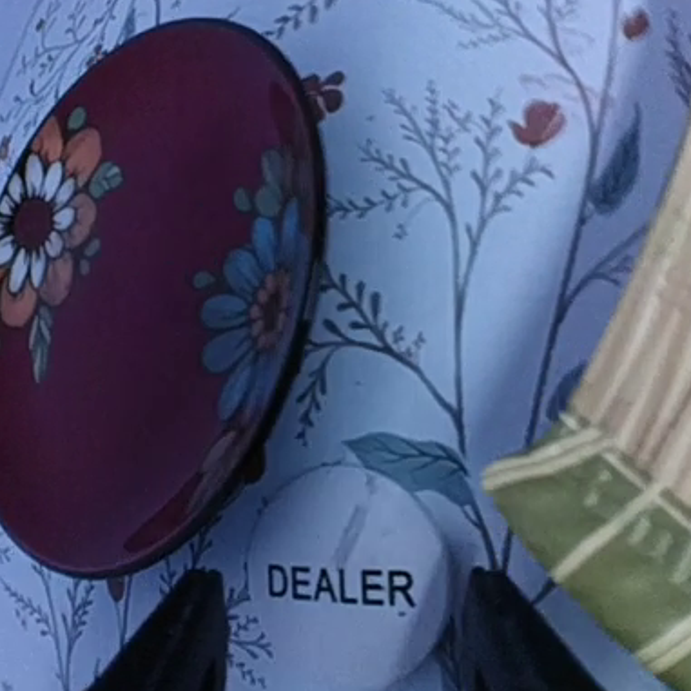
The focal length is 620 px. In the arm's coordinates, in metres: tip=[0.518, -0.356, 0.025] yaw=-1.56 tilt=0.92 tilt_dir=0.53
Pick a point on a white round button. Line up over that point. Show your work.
White round button: at (345, 557)
Where the gripper would land: (401, 581)
Gap right in the image ≈ -0.012 m
Gap up in the image ≈ 0.004 m
Image right, in the arm's axes = (cos(yaw), sin(yaw)) = (cos(-1.56), sin(-1.56)) = (0.011, -1.000)
Image up, in the arm's axes = (-sin(yaw), cos(yaw)) = (1.000, 0.011)
Move = gap right × image right + gap up × image up = -0.012 × (0.011, -1.000) + 0.004 × (1.000, 0.011) = (0.004, 0.012) m
Goal = tip + move = (0.518, -0.356) + (0.004, 0.012) = (0.522, -0.344) m
Length of the move = √(0.004² + 0.012²) = 0.013 m
Lined up to begin with (within 0.02 m)? 0.013 < 0.02, so yes
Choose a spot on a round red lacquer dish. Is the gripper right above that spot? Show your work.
Round red lacquer dish: at (144, 283)
Where the gripper would land: (401, 581)
Gap right in the image ≈ -0.071 m
Gap up in the image ≈ 0.071 m
Image right, in the arm's axes = (cos(yaw), sin(yaw)) = (cos(-1.56), sin(-1.56)) = (0.011, -1.000)
Image up, in the arm's axes = (-sin(yaw), cos(yaw)) = (1.000, 0.011)
Move = gap right × image right + gap up × image up = -0.071 × (0.011, -1.000) + 0.071 × (1.000, 0.011) = (0.070, 0.072) m
Goal = tip + move = (0.518, -0.356) + (0.070, 0.072) = (0.588, -0.284) m
Length of the move = √(0.070² + 0.072²) = 0.100 m
Lined up (within 0.02 m)? 0.100 ≥ 0.02, so no
